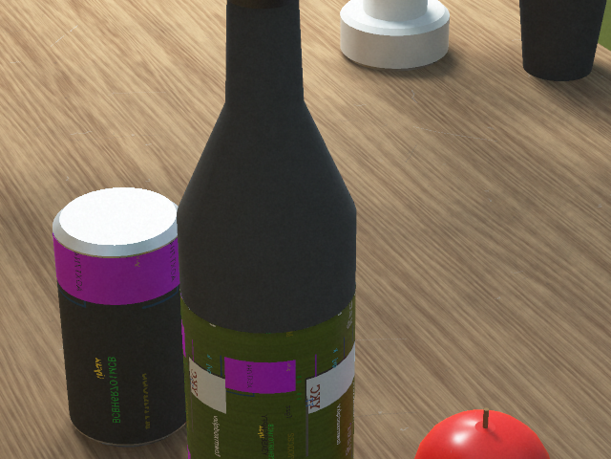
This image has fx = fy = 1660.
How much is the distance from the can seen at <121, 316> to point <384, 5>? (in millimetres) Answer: 509
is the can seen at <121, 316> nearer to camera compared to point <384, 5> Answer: Yes
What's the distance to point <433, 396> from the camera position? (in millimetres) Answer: 901
